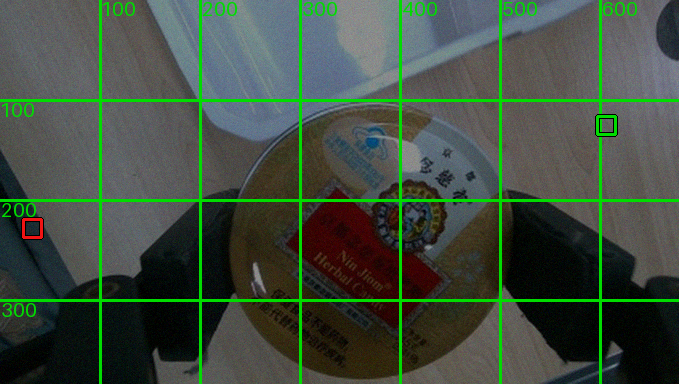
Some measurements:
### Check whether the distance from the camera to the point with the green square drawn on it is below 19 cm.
no

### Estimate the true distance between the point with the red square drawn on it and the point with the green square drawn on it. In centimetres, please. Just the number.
49.9

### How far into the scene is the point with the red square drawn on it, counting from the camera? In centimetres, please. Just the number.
31.1

